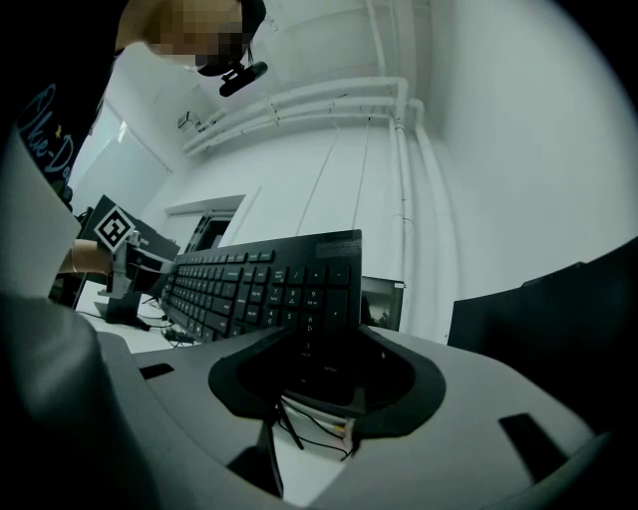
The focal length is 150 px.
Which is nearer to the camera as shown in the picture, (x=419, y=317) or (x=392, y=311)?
(x=392, y=311)

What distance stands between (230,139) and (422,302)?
331.6 cm

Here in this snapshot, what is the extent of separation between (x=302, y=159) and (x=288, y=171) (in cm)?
17.1

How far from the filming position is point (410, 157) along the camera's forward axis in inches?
35.08

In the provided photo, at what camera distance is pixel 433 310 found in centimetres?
49.5

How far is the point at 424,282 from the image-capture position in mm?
552

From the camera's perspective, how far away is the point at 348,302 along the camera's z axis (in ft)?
0.329

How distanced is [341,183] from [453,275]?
31.31 inches

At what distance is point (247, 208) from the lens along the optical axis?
1010mm

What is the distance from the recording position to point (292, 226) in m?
0.852

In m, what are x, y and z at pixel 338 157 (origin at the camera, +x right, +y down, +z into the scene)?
(0.098, -0.743, 1.047)

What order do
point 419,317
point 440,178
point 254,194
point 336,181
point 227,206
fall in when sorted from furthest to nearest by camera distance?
point 227,206
point 254,194
point 336,181
point 440,178
point 419,317

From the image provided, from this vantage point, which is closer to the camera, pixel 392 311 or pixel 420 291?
pixel 392 311

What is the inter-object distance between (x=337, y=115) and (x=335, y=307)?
176.3cm

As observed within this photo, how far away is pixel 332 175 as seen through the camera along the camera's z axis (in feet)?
3.175

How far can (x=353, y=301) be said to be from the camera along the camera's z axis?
3.96 inches

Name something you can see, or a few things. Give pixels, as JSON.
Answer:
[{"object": "keyboard", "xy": [238, 283]}]

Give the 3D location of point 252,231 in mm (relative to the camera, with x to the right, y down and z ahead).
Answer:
(-472, -145, 914)
